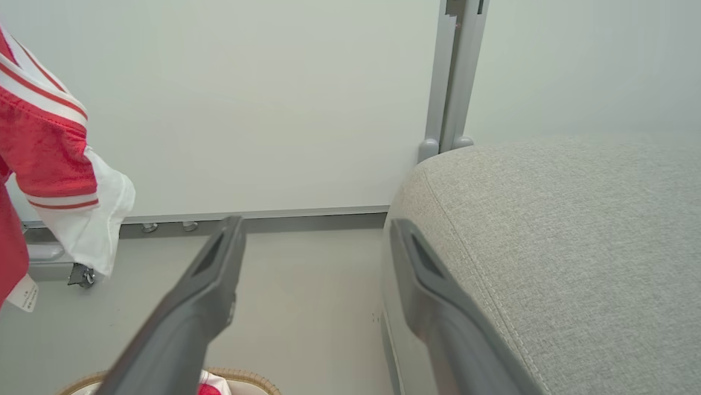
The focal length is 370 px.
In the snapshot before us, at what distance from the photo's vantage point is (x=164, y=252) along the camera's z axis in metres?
0.809

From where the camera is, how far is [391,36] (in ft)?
2.157

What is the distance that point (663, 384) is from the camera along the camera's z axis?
0.718 feet

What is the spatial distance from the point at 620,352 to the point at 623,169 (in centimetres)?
23.1

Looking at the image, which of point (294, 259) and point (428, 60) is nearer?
point (428, 60)

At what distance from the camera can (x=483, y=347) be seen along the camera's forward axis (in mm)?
70

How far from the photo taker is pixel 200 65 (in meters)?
0.642

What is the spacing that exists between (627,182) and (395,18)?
43.8 centimetres

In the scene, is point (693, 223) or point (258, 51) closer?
point (693, 223)

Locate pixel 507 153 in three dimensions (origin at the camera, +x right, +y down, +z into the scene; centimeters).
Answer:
(18.3, -5.1, 45.4)

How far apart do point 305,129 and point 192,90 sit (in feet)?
0.755

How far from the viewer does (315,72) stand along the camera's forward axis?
67.5 centimetres

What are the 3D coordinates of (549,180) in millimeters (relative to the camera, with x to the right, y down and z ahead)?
(198, -17, 391)

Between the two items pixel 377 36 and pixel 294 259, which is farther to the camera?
pixel 294 259

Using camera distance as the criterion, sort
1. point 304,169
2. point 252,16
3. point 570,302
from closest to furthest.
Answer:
point 570,302, point 252,16, point 304,169

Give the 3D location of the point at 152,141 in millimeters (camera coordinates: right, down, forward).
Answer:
(-405, -116, 706)

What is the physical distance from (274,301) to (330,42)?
1.618 ft

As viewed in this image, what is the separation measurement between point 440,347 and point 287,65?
2.166ft

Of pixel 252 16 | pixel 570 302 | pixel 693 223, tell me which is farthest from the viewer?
pixel 252 16

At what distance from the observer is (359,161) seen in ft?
2.555

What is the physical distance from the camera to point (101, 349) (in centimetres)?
59.6

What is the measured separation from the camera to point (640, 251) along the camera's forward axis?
30.1 cm

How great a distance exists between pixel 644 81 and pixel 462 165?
0.547 metres
